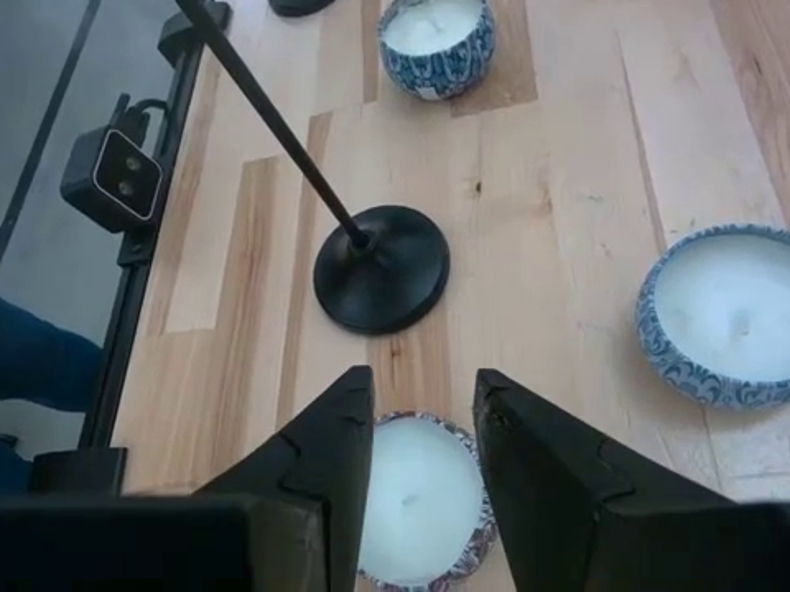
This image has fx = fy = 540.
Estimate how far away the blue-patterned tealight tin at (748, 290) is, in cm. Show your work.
True span ≈ 6.4 cm
Opposite edges: (748, 224), (748, 408)
Span in the image = 408 − 224 = 184 px
Distance from the camera = focal length × true span ÷ span in the image = 540 × 6.4 ÷ 184 = 18.8 cm
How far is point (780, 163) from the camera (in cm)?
22.6
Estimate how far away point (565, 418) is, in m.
0.081
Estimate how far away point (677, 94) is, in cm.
25.5
